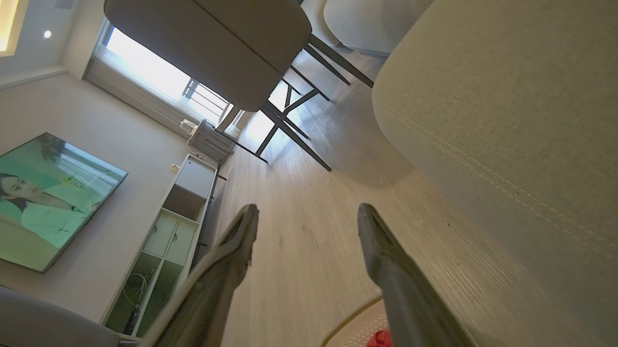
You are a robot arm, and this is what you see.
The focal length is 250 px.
[request] Compute the depth of the spot at (273, 201) in camera coordinates. (in feet)
[reply] 4.9 feet
[request] Camera distance of the spot at (562, 197)? (in feet)
[reply] 0.6 feet
[request] If you measured from the camera, would the spot at (212, 104) or the spot at (504, 83) be closer?
[reply] the spot at (504, 83)
[request] Depth order question: does the spot at (37, 128) come after the spot at (47, 71) going away from the camera?
[reply] no
